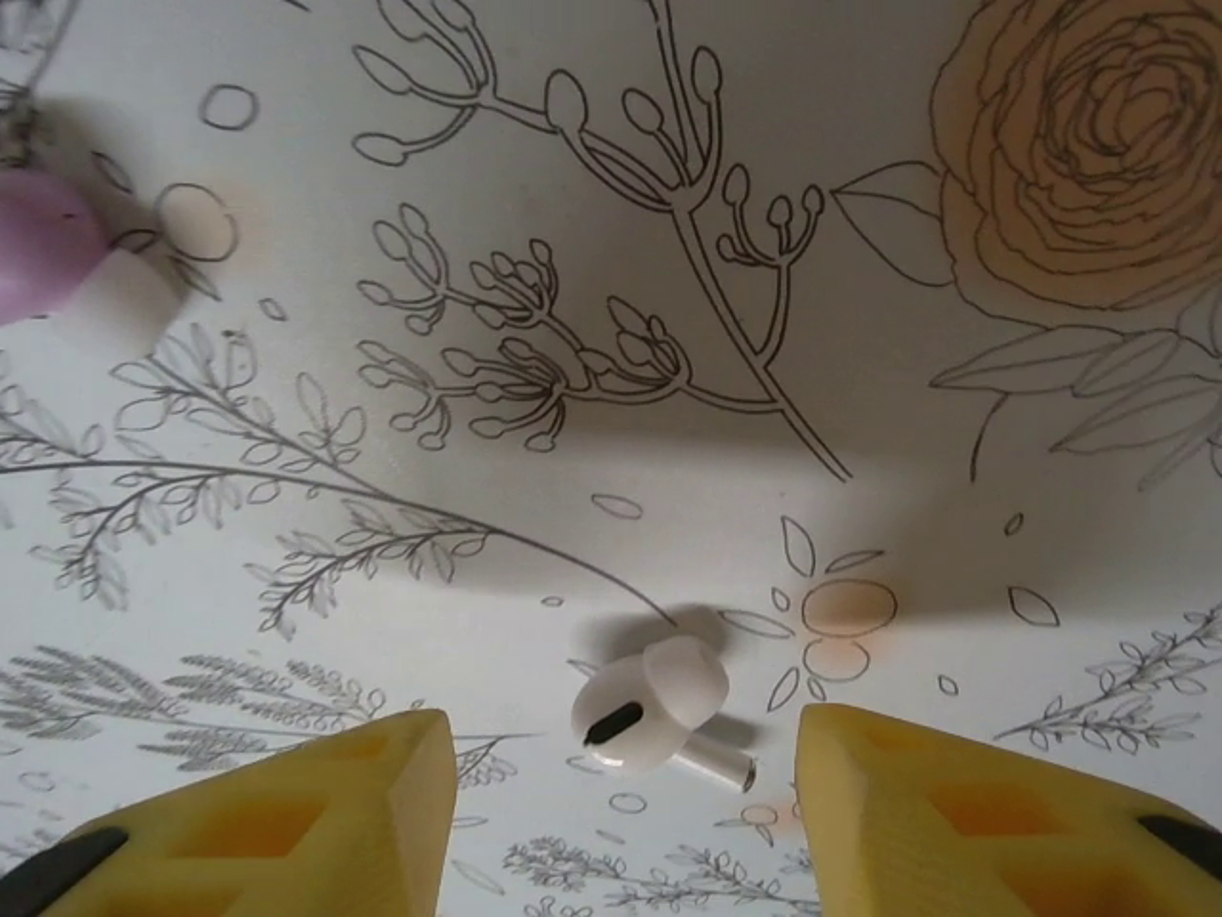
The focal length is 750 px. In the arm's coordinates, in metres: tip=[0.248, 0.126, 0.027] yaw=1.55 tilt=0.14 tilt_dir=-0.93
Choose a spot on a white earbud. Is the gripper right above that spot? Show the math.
White earbud: at (642, 707)
Spot straight below the gripper: (633, 675)
Gap right in the image ≈ 0.001 m
Gap up in the image ≈ -0.004 m
Image right, in the arm's axes = (cos(yaw), sin(yaw)) = (cos(1.55), sin(1.55)) = (0.021, 1.000)
Image up, in the arm's axes = (-sin(yaw), cos(yaw)) = (-1.000, 0.021)
Move = gap right * image right + gap up * image up = 0.001 * (0.021, 1.000) + (-0.004) * (-1.000, 0.021) = (0.004, 0.001) m
Goal = tip + move = (0.248, 0.126) + (0.004, 0.001) = (0.252, 0.127) m
Distance to move = sqrt(0.004^2 + 0.001^2) = 0.004 m
Lined up (within 0.02 m)? 0.004 < 0.02, so yes
